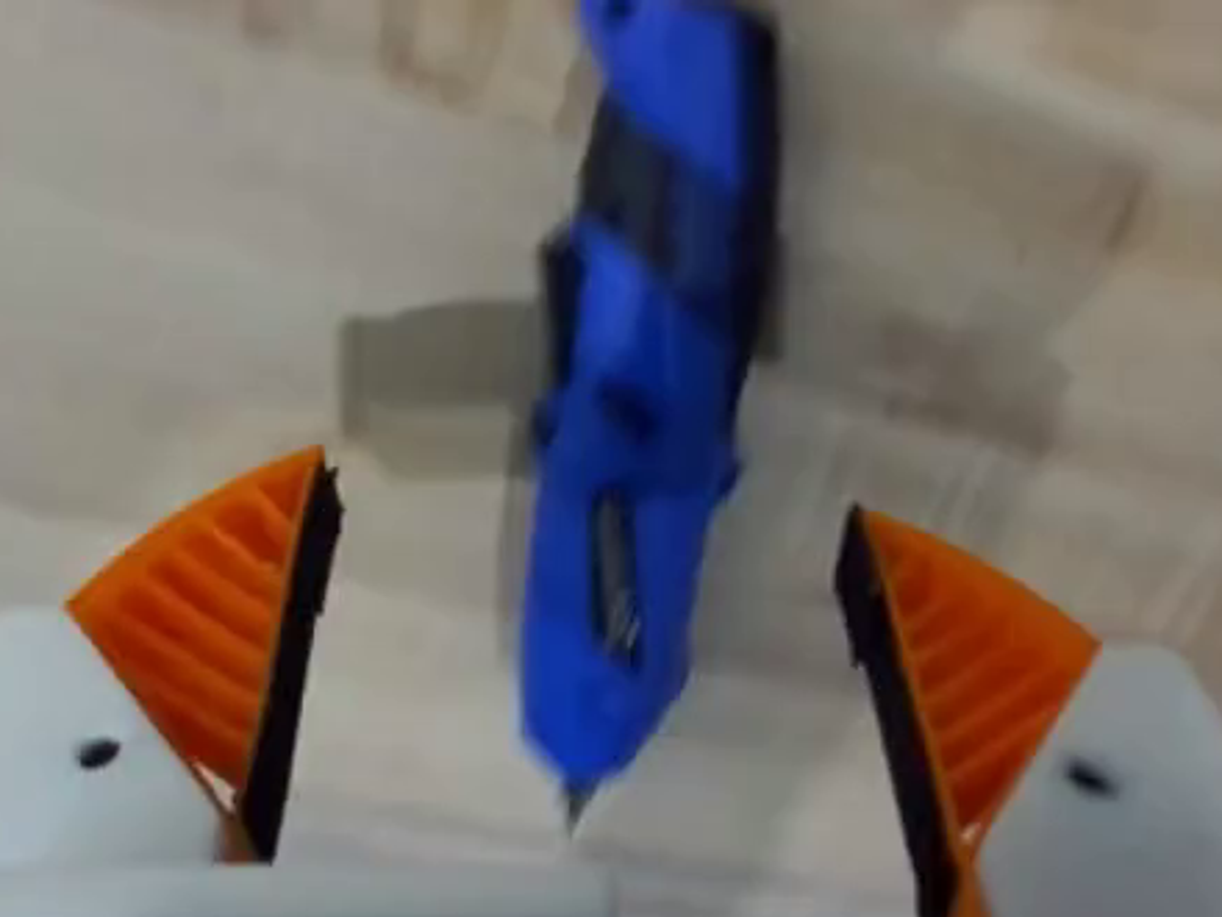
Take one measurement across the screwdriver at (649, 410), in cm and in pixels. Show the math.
Actual span ~ 4.9 cm
Edges: (541, 402), (737, 418)
Span in pixels = sqrt((737 - 541)**2 + (418 - 402)**2) = 197 px
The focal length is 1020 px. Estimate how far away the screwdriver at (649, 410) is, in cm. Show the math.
Depth = focal length * actual span / span in pixels = 1020 * 4.9 / 197 = 25.4 cm
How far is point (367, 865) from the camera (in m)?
0.348
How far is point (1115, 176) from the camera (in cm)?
26.5
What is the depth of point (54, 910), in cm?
11.3
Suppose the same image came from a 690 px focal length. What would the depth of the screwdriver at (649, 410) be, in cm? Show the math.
Depth = focal length * actual span / span in pixels = 690 * 4.9 / 197 = 17.2 cm
